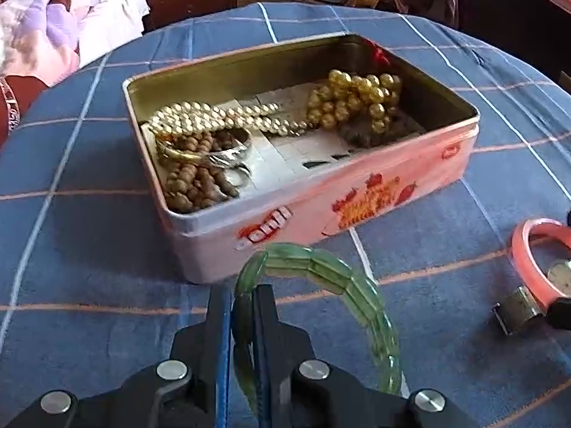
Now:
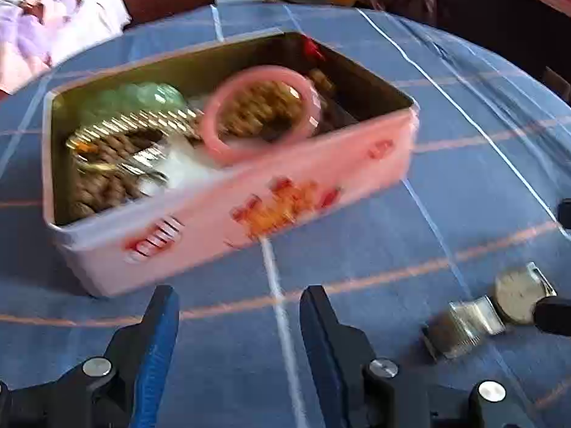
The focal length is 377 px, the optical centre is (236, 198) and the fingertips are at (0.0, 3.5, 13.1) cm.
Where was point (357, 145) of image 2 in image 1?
[433, 147]
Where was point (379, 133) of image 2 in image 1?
[450, 138]
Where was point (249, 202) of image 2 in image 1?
[348, 195]
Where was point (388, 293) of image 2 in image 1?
[460, 278]
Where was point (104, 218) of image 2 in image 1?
[220, 207]
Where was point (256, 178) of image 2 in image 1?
[354, 174]
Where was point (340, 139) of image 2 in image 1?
[420, 141]
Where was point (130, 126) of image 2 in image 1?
[215, 120]
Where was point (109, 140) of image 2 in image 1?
[196, 132]
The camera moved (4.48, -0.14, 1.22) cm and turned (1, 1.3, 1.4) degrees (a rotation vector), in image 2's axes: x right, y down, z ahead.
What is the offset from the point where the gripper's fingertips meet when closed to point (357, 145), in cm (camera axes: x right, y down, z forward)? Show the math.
In image 1: (433, 147)
Lens distortion: too large to triangulate
Depth by eye ≈ 17.6 cm
Right of the camera ≈ 5.9 cm
Down from the camera ≈ -2.6 cm
From the fingertips = (right, down, depth) − fingertips = (5.9, -2.6, 17.6) − (0.0, 3.5, 13.1) = (5.9, -6.1, 4.5) cm
Between the fingers? no
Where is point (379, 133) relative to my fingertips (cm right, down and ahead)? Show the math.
In image 1: (450, 138)
Lens distortion: too large to triangulate
Depth by eye ≈ 17.7 cm
Right of the camera ≈ 7.1 cm
Down from the camera ≈ -3.3 cm
From the fingertips = (right, down, depth) − fingertips = (7.1, -3.3, 17.7) − (0.0, 3.5, 13.1) = (7.1, -6.8, 4.6) cm
Between the fingers? no
